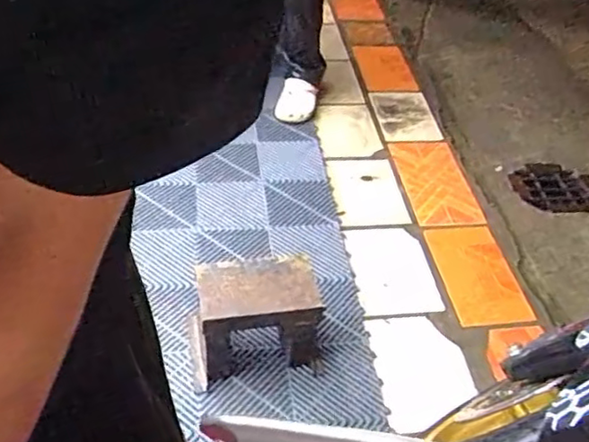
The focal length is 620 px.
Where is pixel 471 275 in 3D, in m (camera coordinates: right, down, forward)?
(0.463, 0.142, 1.626)

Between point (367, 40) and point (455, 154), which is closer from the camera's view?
point (455, 154)

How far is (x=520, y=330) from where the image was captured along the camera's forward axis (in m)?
1.430

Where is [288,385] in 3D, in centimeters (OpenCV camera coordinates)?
(-1.3, 36.0, 135.9)

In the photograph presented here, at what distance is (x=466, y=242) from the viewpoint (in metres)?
1.729

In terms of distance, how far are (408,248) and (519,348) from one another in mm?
664

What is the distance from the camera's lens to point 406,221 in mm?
1838

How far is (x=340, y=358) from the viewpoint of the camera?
144.1 centimetres

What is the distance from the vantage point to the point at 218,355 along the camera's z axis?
1.371 m

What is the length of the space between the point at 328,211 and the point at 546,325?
0.654 metres

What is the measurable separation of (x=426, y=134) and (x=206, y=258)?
1032mm

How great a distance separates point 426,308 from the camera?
62.67 inches

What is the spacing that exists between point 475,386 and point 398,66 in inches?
64.99

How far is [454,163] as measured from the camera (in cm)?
205.0

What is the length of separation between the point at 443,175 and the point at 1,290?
1.845 m

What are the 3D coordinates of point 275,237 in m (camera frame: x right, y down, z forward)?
(-0.054, 0.047, 1.743)

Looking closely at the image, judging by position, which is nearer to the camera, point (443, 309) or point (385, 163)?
point (443, 309)

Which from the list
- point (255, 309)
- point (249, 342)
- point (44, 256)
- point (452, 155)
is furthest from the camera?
point (452, 155)

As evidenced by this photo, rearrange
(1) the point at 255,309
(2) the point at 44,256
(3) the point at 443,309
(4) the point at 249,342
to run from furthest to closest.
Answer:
1. (3) the point at 443,309
2. (4) the point at 249,342
3. (1) the point at 255,309
4. (2) the point at 44,256

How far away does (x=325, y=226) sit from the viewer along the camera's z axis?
1.756 meters

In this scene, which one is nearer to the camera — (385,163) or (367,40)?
(385,163)

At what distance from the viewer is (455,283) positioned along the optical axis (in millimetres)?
1621

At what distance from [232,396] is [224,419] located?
899mm
